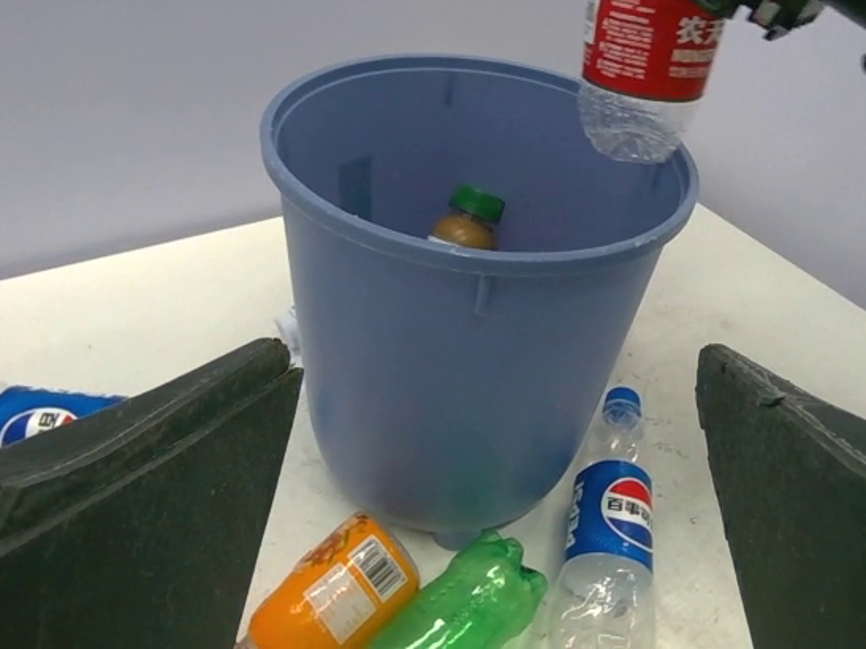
Prompt: If the frame were rotated by two half-turns, where would the green bottle near (470, 610) sit relative to the Pepsi bottle near (600, 608), right or left? Answer in JSON.
Response: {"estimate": "left"}

Prompt: Which way should the wrist shift in the image, right or left, to go from hovering above the Pepsi bottle near (600, 608) to hovering above the green bottle near (470, 610)? Answer in JSON.
Response: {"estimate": "left"}

